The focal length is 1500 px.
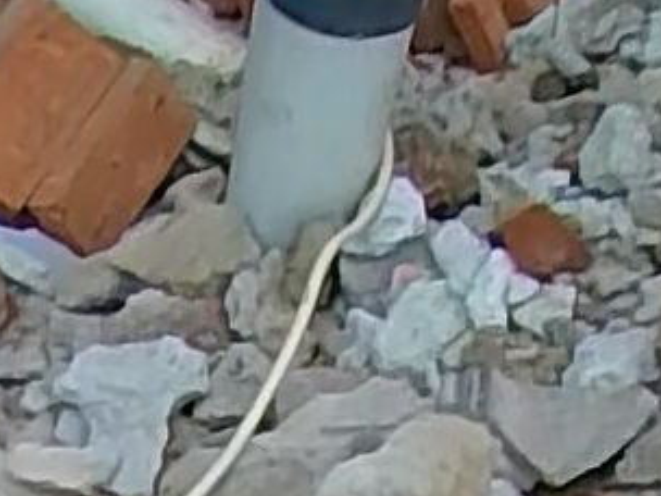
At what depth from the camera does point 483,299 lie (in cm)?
107.0

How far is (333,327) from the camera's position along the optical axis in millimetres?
1121

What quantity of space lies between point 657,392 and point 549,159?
34.2 cm

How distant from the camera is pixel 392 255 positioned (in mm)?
1147

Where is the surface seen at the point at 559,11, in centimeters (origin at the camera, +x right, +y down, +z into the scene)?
(25.3, -26.0, 167.4)

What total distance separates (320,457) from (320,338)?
200 mm

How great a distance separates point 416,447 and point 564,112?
0.58 metres

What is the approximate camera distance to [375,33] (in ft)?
3.46

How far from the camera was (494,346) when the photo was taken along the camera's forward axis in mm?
1040

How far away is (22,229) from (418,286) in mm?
494

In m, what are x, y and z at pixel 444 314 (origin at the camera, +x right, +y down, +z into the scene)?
(0.082, 0.048, 1.082)

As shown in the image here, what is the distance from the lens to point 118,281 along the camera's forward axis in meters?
1.26

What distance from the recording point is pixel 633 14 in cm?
159.3

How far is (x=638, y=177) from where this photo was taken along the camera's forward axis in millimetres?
1145

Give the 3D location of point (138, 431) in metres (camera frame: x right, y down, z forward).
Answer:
(-0.137, 0.131, 1.059)

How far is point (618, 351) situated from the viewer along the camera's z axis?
3.287 feet

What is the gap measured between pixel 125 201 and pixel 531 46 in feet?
1.64
